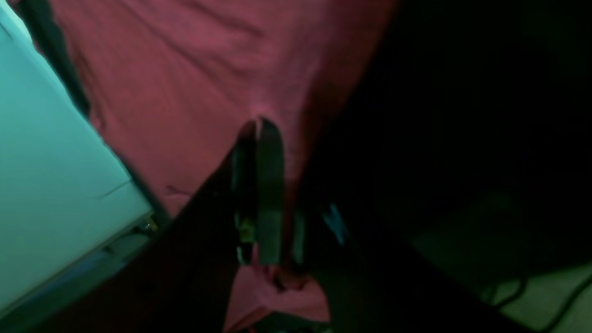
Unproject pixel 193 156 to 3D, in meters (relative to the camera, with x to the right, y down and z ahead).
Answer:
(-0.105, -0.010, 0.333)

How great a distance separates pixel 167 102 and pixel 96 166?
62.3 cm

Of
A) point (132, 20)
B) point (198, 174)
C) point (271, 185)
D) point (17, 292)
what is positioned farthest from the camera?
point (17, 292)

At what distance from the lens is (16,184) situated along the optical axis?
721 millimetres

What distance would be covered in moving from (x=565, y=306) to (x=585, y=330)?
0.014 m

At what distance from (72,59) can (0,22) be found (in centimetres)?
69.1

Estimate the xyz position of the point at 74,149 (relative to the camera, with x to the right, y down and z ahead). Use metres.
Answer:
(-0.553, -0.042, 0.794)

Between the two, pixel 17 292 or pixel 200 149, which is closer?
pixel 200 149

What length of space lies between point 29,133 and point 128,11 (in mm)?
752

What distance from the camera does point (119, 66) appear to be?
0.337 meters

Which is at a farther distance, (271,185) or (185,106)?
(185,106)

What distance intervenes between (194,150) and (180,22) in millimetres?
142

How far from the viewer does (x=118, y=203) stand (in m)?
0.769

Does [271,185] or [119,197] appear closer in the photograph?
[271,185]

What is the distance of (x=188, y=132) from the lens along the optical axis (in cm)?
30.1

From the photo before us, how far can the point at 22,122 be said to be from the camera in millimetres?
789

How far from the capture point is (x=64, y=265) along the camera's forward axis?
681 mm

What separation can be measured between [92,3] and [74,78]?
0.296 metres

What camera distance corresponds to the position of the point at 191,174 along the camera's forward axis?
0.370m

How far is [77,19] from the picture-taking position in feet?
1.137

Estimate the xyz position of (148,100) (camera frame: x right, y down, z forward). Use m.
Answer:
(-0.150, -0.068, 0.331)

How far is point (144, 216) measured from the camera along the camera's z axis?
30.65 inches

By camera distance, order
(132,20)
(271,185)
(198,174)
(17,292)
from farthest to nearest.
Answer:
(17,292), (198,174), (132,20), (271,185)
